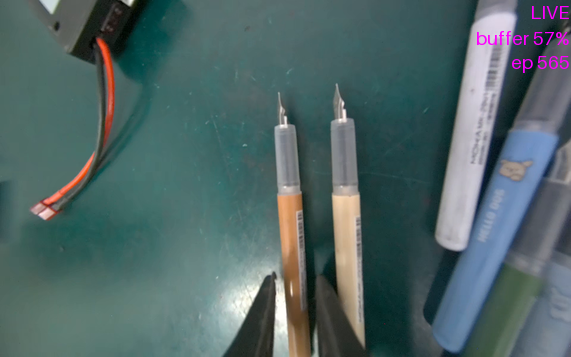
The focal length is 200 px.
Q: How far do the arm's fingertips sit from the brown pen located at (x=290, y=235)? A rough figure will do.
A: 1 inch
